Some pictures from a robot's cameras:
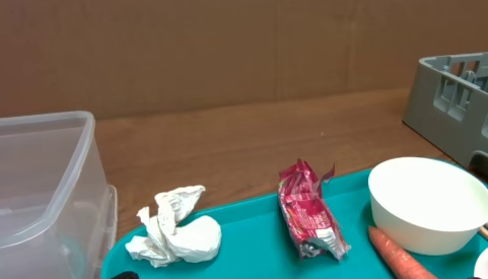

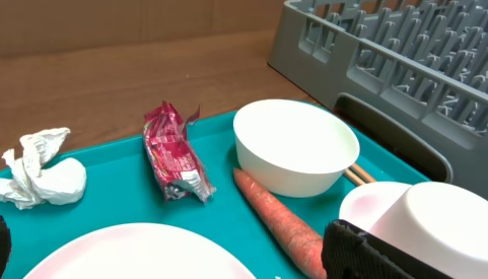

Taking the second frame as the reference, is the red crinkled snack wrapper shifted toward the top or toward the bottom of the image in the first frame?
Toward the bottom

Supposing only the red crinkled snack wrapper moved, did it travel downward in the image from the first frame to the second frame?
No

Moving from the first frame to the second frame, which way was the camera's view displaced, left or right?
Right

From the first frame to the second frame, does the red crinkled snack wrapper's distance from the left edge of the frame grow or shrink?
Shrink

